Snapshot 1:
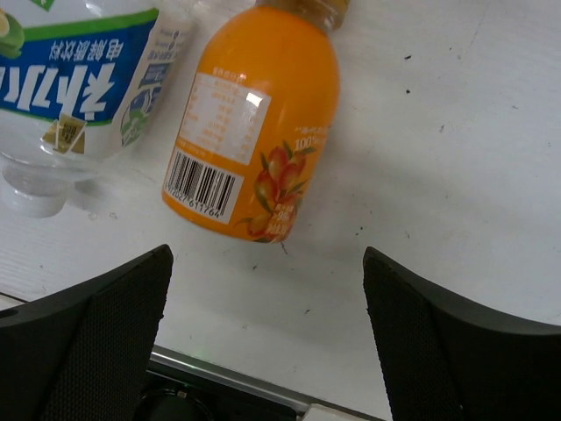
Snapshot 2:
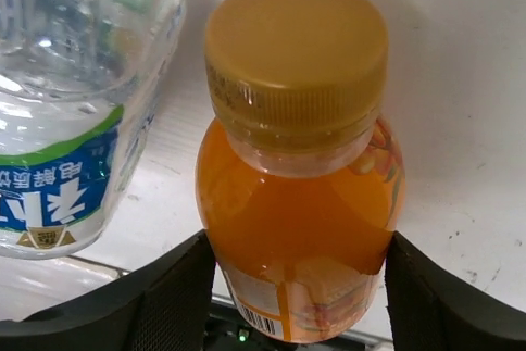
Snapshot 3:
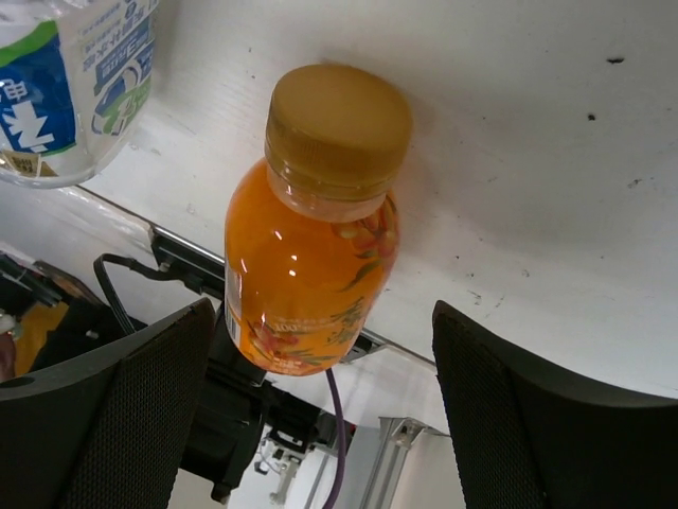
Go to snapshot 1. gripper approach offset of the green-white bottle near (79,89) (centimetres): 3.9
